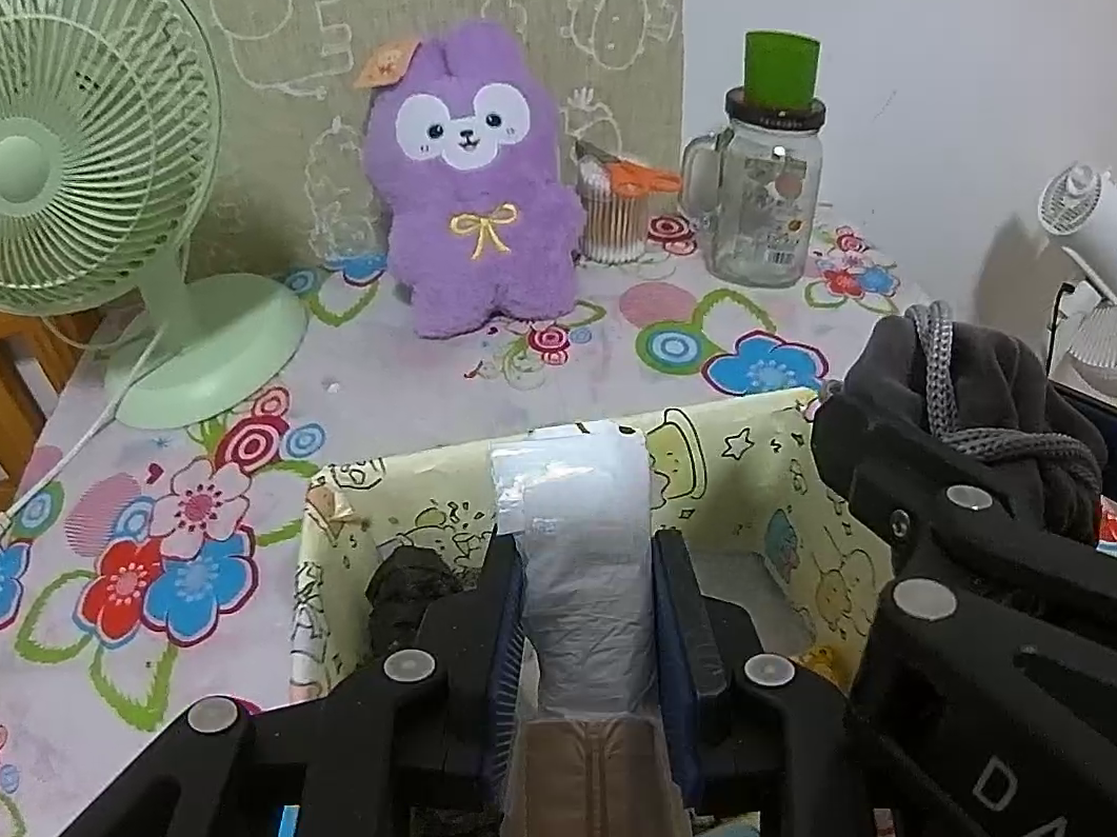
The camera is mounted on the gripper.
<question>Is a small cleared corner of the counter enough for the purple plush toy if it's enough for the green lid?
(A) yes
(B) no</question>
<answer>(B) no</answer>
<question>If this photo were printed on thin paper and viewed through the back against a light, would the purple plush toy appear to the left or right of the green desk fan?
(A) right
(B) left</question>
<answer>(B) left</answer>
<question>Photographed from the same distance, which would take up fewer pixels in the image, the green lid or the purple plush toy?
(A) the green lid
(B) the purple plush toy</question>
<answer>(A) the green lid</answer>
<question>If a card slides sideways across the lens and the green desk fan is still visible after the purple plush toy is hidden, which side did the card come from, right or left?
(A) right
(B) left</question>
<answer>(A) right</answer>
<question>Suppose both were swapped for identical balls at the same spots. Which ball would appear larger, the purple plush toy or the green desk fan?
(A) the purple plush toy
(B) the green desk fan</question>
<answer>(B) the green desk fan</answer>
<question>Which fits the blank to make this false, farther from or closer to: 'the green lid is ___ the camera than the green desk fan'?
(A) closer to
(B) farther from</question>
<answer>(A) closer to</answer>
